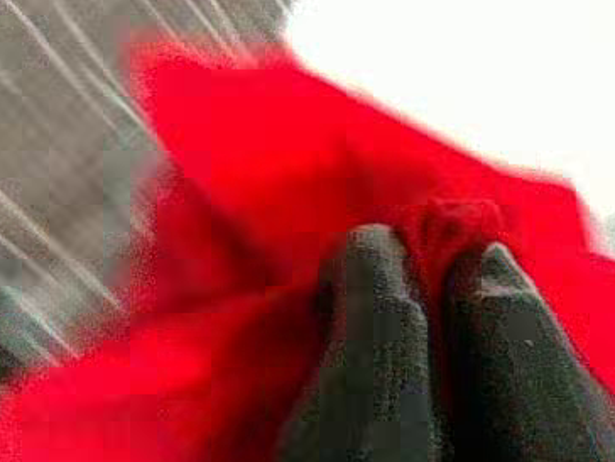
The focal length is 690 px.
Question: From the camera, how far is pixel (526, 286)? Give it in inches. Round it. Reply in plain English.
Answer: Pixel (526, 286) lies at roughly 3 inches from the camera.

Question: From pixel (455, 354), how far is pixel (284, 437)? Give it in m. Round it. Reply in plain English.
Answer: The estimated distance from pixel (284, 437) to pixel (455, 354) is 0.02 meters.

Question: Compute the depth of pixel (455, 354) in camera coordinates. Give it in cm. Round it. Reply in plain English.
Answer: Relative to the camera, pixel (455, 354) sits at a depth of 7 centimeters.

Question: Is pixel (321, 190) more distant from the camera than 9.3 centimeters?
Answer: yep

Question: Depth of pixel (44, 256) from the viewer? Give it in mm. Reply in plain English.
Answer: From the lens, pixel (44, 256) is about 200 millimeters away.

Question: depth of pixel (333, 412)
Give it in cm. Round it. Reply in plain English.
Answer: The estimated depth of pixel (333, 412) from the camera is 6 centimeters.

